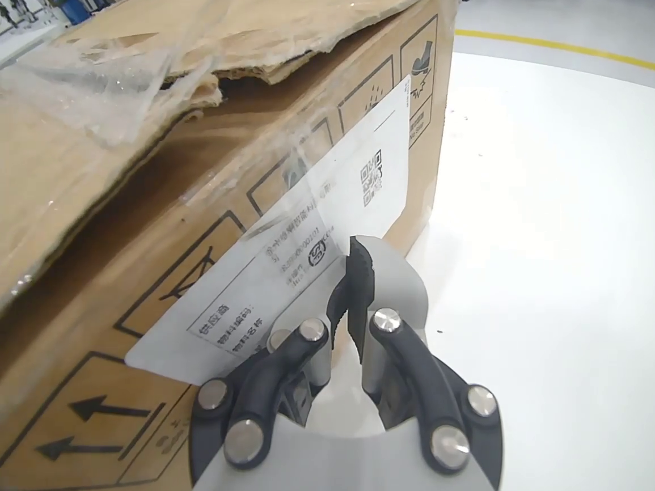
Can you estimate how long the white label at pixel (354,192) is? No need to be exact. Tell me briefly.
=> I make the white label at pixel (354,192) about 13cm.
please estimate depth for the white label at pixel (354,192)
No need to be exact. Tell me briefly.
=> Estimated at 11cm.
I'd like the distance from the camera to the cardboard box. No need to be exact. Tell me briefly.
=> 6cm from the camera.
